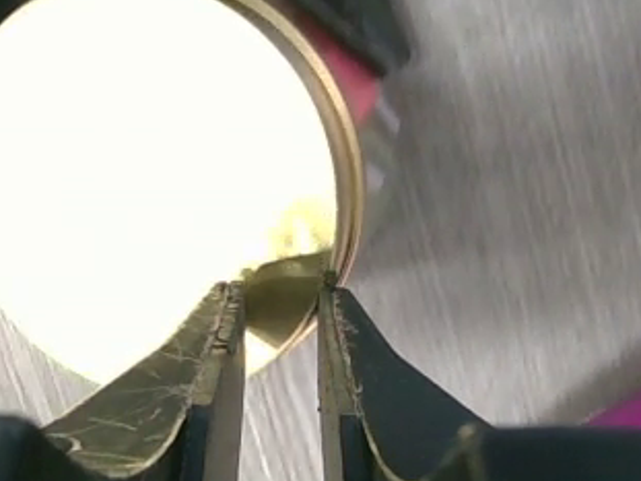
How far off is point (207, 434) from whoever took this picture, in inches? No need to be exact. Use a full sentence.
Point (207, 434) is at a depth of 3 in.
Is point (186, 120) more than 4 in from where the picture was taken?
Yes.
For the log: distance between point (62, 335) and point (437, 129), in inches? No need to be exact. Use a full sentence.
Point (62, 335) and point (437, 129) sit about 4 in from each other.
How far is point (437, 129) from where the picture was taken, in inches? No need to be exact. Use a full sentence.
The depth of point (437, 129) is 8 in.
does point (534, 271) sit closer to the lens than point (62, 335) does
No.
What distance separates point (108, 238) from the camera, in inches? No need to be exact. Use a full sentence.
The camera is separated from point (108, 238) by 6 in.
